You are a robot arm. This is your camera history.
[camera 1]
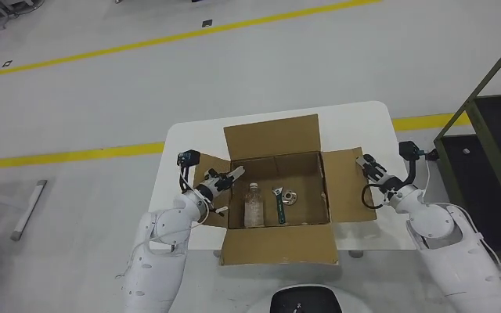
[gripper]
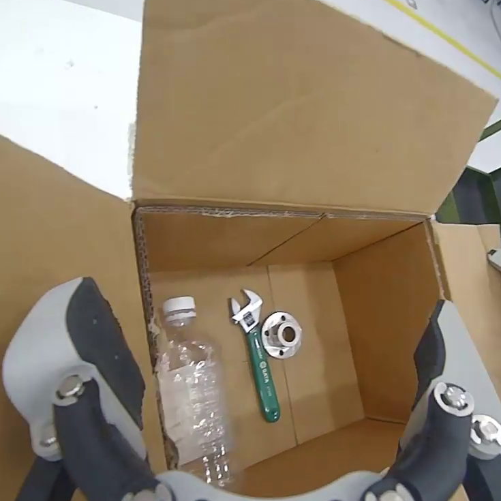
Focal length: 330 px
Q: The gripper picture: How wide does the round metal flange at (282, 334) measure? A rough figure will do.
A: 0.05 meters
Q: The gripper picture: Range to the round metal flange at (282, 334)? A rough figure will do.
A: Around 0.38 meters.
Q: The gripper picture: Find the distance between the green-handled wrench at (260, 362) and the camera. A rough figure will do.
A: The green-handled wrench at (260, 362) sits about 0.37 meters away.
